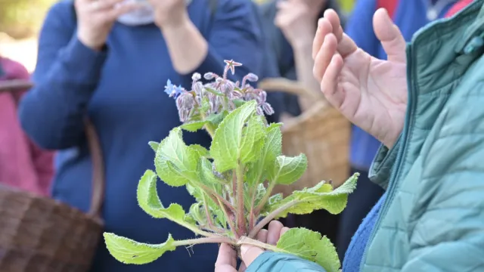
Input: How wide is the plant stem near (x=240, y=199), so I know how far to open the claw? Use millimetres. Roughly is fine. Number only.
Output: 7
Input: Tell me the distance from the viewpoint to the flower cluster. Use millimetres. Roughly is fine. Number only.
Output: 1139
